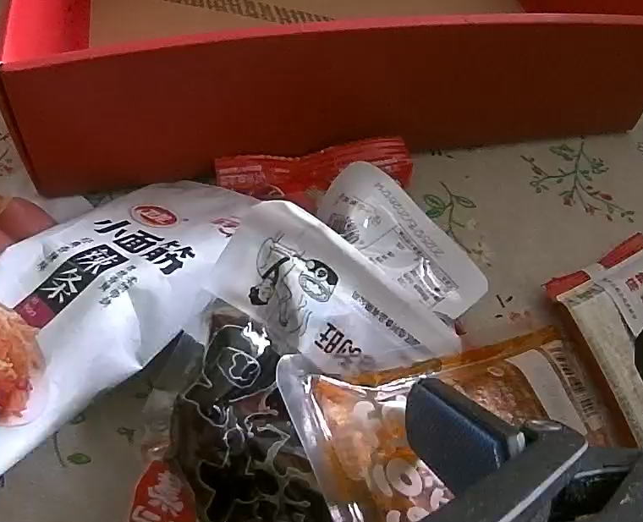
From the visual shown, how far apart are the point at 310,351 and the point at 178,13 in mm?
222

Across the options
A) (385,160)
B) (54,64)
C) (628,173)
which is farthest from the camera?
(628,173)

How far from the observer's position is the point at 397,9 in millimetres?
329

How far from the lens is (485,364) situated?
19.5 cm

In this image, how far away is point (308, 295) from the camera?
173 millimetres

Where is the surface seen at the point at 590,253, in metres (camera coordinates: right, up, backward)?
(0.117, 0.002, -0.254)

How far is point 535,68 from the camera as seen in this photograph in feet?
0.781

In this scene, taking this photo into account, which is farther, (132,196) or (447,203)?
(447,203)

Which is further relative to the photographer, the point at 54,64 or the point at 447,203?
the point at 447,203

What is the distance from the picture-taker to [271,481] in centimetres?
14.4

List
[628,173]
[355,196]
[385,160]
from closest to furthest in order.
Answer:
[355,196] → [385,160] → [628,173]

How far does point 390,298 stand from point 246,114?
88 millimetres

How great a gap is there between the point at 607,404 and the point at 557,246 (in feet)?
0.232

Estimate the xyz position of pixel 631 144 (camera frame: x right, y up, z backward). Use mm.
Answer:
(161, 56, -290)

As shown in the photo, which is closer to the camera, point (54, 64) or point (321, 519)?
point (321, 519)

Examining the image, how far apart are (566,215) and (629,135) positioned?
0.241 ft

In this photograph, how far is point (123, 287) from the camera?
0.182 metres

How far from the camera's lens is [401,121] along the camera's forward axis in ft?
0.802

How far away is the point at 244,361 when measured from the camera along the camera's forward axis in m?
0.163

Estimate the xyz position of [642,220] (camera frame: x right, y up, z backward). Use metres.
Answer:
(0.150, 0.017, -0.265)

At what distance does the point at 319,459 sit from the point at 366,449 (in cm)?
1.2

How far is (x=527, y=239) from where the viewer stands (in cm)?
25.4

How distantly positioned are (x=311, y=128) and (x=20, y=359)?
134 millimetres
